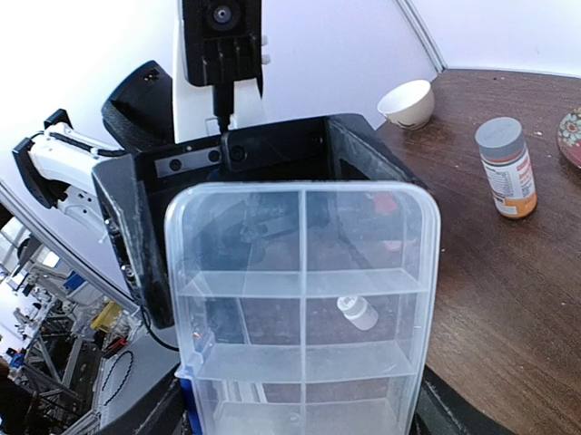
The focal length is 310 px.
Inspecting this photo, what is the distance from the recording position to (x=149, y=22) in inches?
18.99

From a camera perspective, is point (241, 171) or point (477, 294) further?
point (477, 294)

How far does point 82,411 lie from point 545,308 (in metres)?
3.613

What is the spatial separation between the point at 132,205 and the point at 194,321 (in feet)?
0.146

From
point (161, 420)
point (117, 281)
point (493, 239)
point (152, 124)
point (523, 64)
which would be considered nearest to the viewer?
point (161, 420)

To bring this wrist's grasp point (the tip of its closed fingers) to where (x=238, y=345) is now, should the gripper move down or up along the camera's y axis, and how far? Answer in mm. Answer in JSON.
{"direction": "up", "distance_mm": 21}

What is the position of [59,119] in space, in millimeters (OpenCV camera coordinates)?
(-305, -125, 305)

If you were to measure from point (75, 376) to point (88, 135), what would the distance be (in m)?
3.623

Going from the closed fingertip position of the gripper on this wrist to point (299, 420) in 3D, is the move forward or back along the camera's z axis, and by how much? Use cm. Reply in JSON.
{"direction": "back", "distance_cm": 2.1}

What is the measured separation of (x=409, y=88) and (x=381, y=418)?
2.022ft

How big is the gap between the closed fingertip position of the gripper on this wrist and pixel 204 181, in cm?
10.2

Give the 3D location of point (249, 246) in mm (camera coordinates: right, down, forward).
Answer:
(-10, 7, 67)

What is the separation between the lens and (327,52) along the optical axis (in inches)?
24.42

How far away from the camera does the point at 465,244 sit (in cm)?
32.2

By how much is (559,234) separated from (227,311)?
1.117 feet

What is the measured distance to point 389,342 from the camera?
7.4cm

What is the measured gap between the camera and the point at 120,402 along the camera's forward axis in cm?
52.9

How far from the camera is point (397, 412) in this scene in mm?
71

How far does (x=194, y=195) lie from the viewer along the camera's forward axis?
0.064 metres

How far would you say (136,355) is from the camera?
629 mm

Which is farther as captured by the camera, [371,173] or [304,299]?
[371,173]

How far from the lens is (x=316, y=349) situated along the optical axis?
0.074 metres

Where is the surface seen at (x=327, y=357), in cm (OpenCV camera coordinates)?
(0.8, 3.6, 7.1)

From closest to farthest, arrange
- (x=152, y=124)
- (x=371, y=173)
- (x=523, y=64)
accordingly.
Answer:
(x=371, y=173) < (x=152, y=124) < (x=523, y=64)

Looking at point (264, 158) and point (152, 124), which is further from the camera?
point (152, 124)

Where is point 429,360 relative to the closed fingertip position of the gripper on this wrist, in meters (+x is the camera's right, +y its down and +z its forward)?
(0.131, 0.088, 0.167)

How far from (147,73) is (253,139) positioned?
0.359 ft
